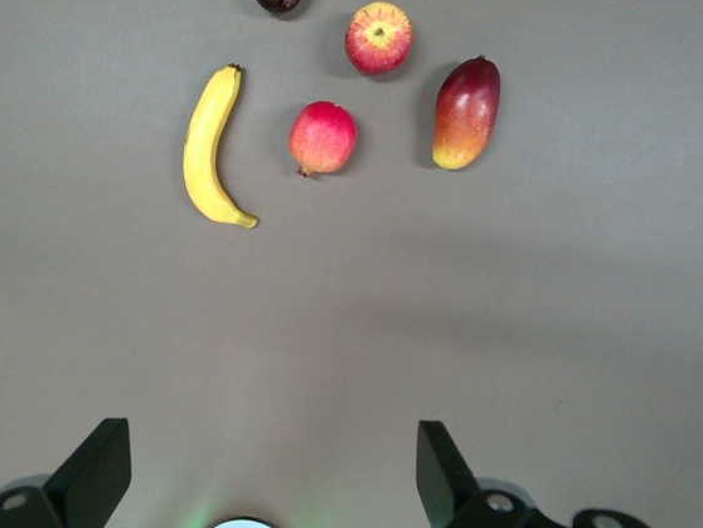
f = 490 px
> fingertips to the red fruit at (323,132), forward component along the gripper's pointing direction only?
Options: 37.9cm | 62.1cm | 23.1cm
37.9cm
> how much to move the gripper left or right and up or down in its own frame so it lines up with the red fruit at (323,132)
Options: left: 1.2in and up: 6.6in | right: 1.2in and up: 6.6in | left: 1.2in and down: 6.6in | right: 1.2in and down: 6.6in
right: 1.2in and up: 6.6in
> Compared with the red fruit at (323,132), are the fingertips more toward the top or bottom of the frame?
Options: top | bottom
bottom
